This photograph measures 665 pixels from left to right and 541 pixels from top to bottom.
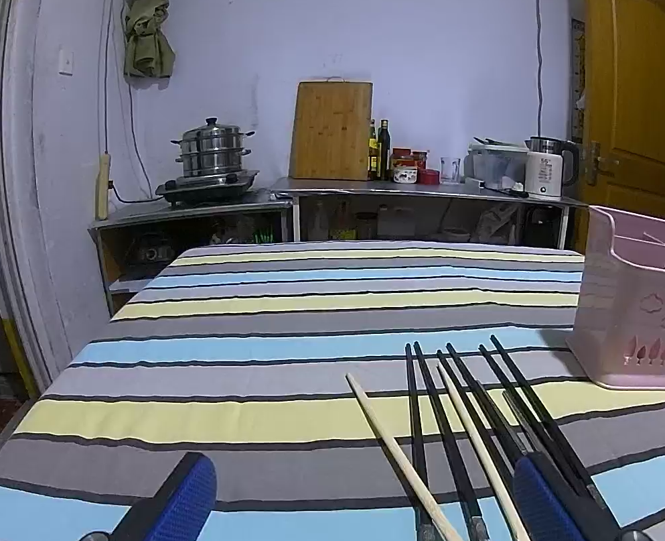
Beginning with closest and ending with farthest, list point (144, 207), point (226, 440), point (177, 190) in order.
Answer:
point (226, 440)
point (177, 190)
point (144, 207)

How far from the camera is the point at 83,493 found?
190 millimetres

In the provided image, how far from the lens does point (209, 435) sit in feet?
0.81

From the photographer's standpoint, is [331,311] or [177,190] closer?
[331,311]

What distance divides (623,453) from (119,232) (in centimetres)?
160.8

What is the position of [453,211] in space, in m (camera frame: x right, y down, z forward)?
(0.520, -0.269, 1.740)

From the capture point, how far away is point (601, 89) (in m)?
1.31

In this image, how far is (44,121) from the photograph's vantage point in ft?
3.24

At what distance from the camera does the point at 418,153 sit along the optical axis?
1719 millimetres

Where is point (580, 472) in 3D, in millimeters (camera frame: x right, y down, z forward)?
(151, 118, 195)

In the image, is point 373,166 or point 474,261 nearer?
point 474,261

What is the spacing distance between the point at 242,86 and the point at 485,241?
1.25 metres

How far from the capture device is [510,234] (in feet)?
5.50

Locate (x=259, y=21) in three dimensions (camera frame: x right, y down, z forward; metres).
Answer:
(-0.337, -1.117, 1.564)

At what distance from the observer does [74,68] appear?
3.561 feet

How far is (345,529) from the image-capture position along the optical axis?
176mm

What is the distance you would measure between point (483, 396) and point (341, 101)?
1.58 meters

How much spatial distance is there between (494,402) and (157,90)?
1879 millimetres

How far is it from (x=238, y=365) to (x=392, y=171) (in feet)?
4.84

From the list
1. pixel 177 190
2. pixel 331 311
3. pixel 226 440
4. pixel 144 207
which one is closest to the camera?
pixel 226 440

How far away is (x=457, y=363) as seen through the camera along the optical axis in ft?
1.07

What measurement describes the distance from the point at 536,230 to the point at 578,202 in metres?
0.32

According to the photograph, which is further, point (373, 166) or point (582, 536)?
point (373, 166)
